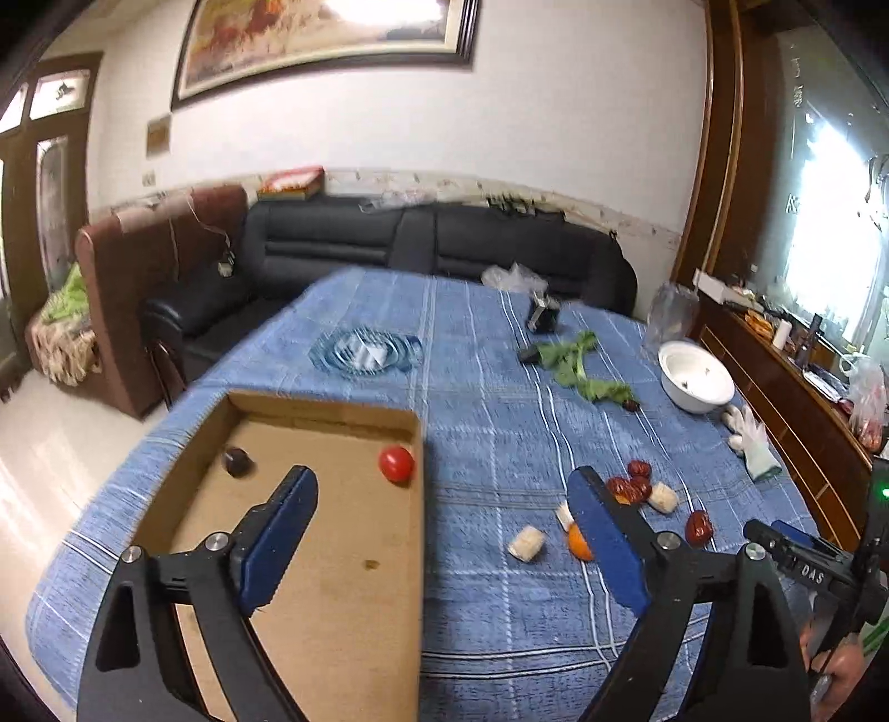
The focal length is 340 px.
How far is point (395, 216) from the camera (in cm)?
128.8
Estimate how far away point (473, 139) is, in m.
1.28
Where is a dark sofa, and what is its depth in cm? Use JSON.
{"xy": [423, 250], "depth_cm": 130.5}
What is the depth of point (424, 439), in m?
0.34
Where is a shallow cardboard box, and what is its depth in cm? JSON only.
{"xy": [328, 561], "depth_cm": 21.2}
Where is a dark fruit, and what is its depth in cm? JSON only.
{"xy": [235, 461], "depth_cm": 25.2}
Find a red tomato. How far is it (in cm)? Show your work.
Pixel: (396, 464)
Opposite edges: (389, 480), (402, 447)
Size in pixels = √((402 - 389)² + (480 - 447)²) = 35 px
True size ≈ 3.1 cm
Distance = focal length · true size / size in pixels = 340 · 3.1 / 35 = 30.1 cm
